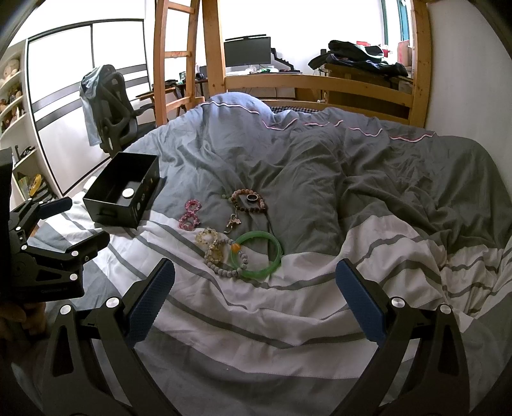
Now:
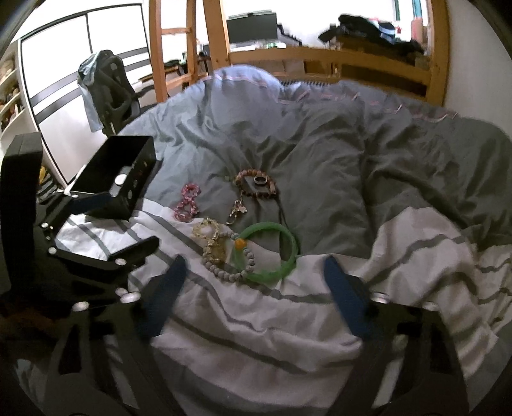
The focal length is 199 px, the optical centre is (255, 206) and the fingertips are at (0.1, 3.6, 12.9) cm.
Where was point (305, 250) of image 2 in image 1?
[288, 251]
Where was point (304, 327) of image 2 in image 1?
[288, 308]
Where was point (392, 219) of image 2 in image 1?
[359, 225]
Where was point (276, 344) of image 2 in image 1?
[266, 320]
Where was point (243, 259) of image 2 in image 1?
[238, 260]
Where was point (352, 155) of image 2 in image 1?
[329, 176]
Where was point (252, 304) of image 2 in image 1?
[245, 294]
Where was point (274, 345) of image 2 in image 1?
[264, 321]
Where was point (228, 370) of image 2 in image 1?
[227, 348]
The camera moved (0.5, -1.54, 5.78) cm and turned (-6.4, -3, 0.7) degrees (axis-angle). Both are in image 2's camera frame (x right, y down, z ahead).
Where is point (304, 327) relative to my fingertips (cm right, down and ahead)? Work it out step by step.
In image 1: (288, 308)
Lens distortion: too large to triangulate
Depth ≈ 14.4 cm
Right of the camera ≈ 4.2 cm
Down from the camera ≈ 10.4 cm
From the fingertips = (right, down, depth) - fingertips = (4.2, 10.4, 14.4) - (0.1, 3.6, 12.9) = (4.1, 6.8, 1.5) cm
Would closing now pinch that exact spot? no
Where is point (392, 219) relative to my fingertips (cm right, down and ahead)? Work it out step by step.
In image 1: (359, 225)
Lens distortion: too large to triangulate
Depth ≈ 17.1 cm
Right of the camera ≈ 14.3 cm
Down from the camera ≈ 1.3 cm
From the fingertips = (right, down, depth) - fingertips = (14.3, 1.3, 17.1) - (0.1, 3.6, 12.9) = (14.2, -2.3, 4.2) cm
Would closing now pinch that exact spot? no
